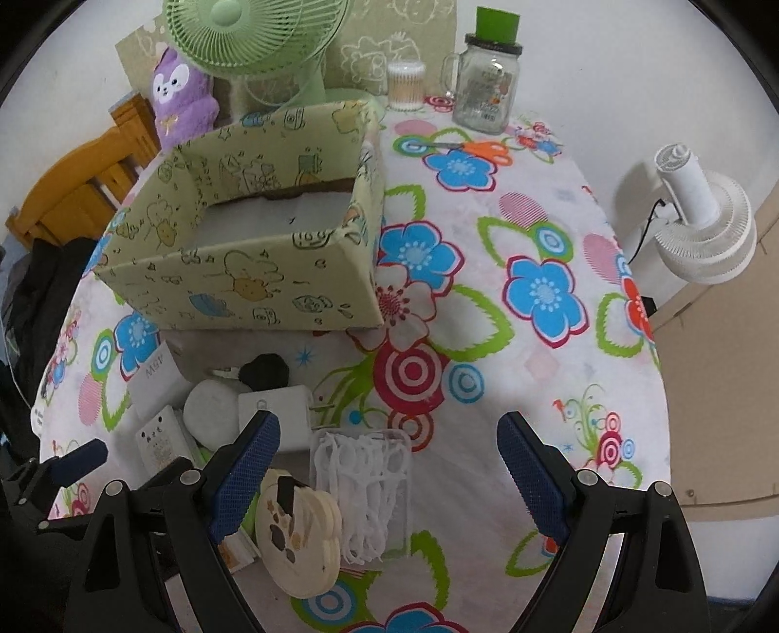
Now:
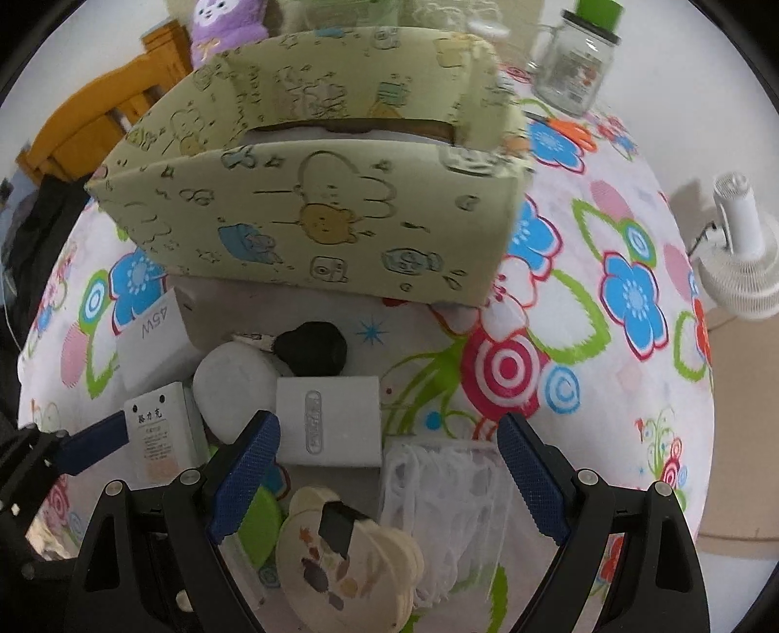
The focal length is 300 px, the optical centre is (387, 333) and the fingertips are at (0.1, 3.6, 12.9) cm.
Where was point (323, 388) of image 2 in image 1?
[267, 397]
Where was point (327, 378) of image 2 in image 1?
[270, 390]
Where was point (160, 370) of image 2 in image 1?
[162, 402]
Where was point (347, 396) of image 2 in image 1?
[283, 401]
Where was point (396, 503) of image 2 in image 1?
[325, 477]
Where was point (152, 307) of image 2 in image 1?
[152, 356]
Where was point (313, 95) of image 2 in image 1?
[251, 174]
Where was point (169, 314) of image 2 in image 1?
[164, 360]
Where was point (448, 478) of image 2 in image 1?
[360, 457]
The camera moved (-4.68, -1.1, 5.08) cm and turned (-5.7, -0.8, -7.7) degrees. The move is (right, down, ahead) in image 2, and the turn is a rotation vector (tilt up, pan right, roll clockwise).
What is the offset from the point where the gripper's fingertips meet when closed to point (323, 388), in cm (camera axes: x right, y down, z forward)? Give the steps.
Same point in image 1: (267, 397)
Lens distortion: too large to triangulate
Depth ≈ 12.2 cm
Right of the camera = (x − centre x) × depth ÷ focal length = (323 − 387) × 12.2 ÷ 300 = -2.6 cm
Down from the camera = (y − centre y) × depth ÷ focal length = (388 − 333) × 12.2 ÷ 300 = 2.2 cm
Offset = (right, down, depth) − fingertips = (-2.6, 2.2, 12.2) − (0.1, 3.6, 12.9) = (-2.7, -1.4, -0.7) cm
If I closed now, would that point be between the fingertips? maybe
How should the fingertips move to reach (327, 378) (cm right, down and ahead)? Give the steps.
Same point in image 1: (270, 390)
Lens distortion: too large to triangulate
Depth ≈ 12.4 cm
Right of the camera = (x − centre x) × depth ÷ focal length = (327 − 387) × 12.4 ÷ 300 = -2.5 cm
Down from the camera = (y − centre y) × depth ÷ focal length = (378 − 333) × 12.4 ÷ 300 = 1.9 cm
Offset = (right, down, depth) − fingertips = (-2.5, 1.9, 12.4) − (0.1, 3.6, 12.9) = (-2.6, -1.7, -0.5) cm
If I closed now, would that point be between the fingertips? no
